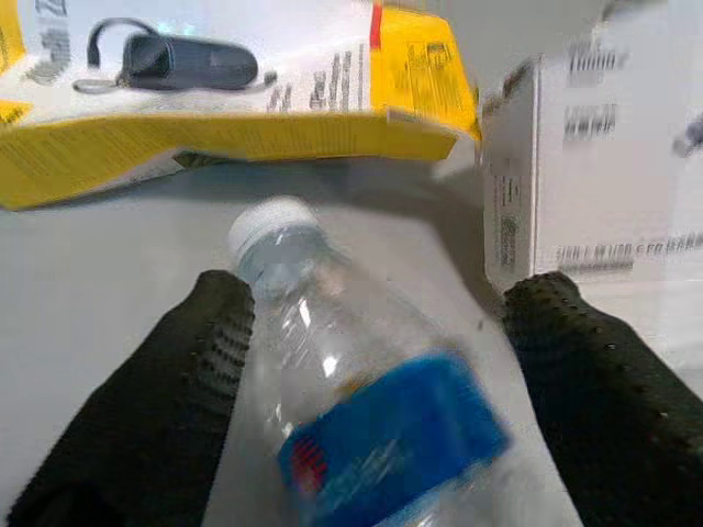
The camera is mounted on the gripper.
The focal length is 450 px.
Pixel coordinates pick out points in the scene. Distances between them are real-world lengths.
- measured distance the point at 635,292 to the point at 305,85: 0.13 m
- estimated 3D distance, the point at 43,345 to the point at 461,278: 0.14 m
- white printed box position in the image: 593,176
